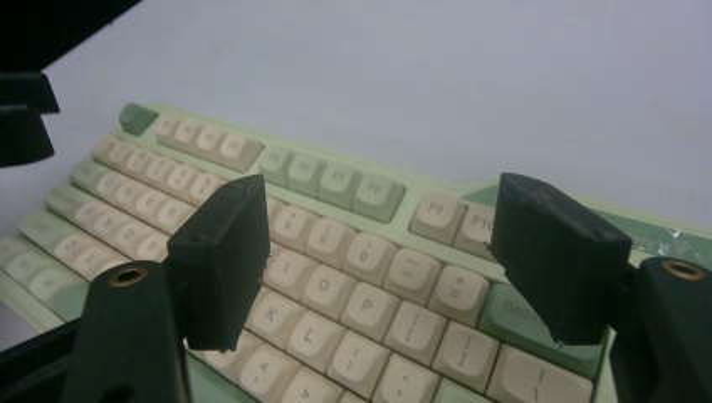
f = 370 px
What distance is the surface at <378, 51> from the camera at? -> 11 inches
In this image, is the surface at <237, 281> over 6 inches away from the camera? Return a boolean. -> false
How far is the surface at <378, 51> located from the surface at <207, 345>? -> 10 inches
